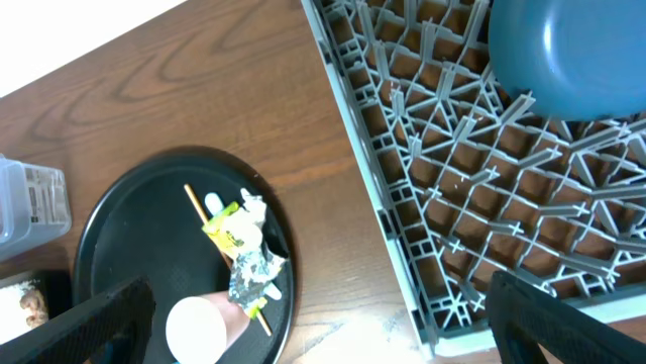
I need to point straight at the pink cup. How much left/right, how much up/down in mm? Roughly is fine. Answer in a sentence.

The gripper is lined up with the pink cup once it moves 125mm to the left and 219mm down.

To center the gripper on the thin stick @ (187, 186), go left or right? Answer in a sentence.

To grasp the thin stick @ (187, 186), the jaws have to slide left.

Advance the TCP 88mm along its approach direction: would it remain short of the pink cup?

yes

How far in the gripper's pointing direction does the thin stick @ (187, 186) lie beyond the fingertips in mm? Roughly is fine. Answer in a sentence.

Along where the gripper points, the separation between its tips and the thin stick @ (187, 186) is 356mm.

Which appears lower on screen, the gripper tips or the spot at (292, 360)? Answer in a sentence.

The spot at (292, 360) is lower in the photo.

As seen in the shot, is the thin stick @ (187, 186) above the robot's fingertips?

Yes.

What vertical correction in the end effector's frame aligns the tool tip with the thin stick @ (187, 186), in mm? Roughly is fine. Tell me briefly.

It's 135mm down in the gripper's frame.

